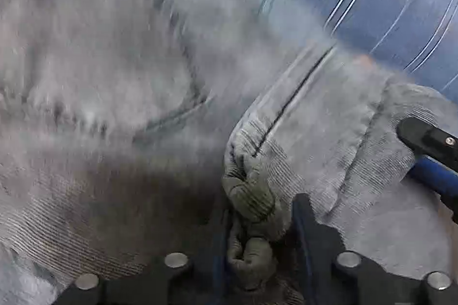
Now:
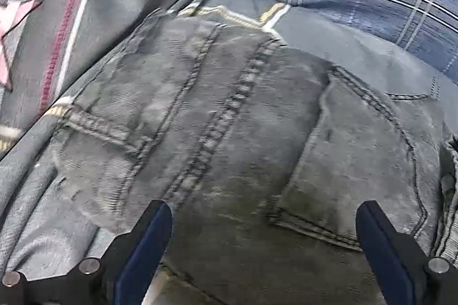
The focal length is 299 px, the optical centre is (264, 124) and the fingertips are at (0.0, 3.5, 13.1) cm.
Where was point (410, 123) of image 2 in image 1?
[197, 3]
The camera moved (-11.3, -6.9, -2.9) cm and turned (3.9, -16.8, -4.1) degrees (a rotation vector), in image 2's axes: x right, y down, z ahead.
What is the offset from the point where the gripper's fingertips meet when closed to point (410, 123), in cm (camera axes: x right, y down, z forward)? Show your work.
Match in image 1: (197, 3)
Lens distortion: too large to triangulate
Depth: about 23.4 cm
Right of the camera: about 12.5 cm
Down from the camera: about -0.1 cm
Offset = (right, down, depth) - fingertips = (12.5, -0.1, 23.4) - (0.0, 3.5, 13.1) = (12.5, -3.6, 10.3) cm
Between the fingers? no
